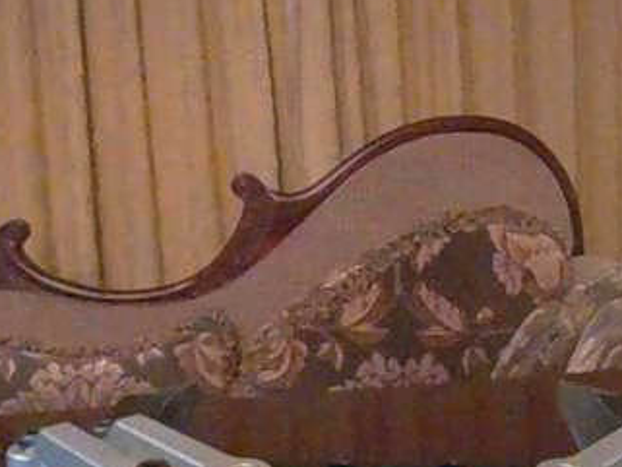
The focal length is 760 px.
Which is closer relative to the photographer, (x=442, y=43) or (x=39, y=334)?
(x=39, y=334)

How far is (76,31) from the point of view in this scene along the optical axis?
2283 millimetres

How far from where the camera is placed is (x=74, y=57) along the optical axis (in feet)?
7.519

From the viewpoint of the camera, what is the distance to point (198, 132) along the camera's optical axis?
233.5 cm

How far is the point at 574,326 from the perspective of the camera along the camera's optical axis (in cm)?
123.7

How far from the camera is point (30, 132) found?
231.4 cm

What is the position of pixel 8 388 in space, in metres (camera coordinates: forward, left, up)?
(1.560, 0.611, -0.314)

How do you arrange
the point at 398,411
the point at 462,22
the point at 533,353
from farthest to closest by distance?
the point at 462,22, the point at 533,353, the point at 398,411

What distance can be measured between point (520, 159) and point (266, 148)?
813 millimetres

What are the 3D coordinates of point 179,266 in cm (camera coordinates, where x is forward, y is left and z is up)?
(239.2, 41.0, -10.2)

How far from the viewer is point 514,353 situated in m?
1.268

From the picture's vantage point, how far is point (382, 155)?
1.826 metres

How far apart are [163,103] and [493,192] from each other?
1.074 metres

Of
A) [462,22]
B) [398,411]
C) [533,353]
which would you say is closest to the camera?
[398,411]

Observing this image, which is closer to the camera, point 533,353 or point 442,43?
point 533,353

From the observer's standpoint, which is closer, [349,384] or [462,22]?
[349,384]

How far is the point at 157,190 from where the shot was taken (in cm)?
235.4

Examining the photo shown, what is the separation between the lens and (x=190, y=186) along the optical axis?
235.8 centimetres

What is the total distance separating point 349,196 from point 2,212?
1155 mm

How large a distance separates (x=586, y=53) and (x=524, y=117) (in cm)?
28.3

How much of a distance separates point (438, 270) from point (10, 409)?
910mm

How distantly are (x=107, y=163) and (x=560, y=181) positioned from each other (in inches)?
52.58

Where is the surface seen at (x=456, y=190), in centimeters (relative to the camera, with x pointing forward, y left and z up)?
(177.3, -34.3, 10.1)
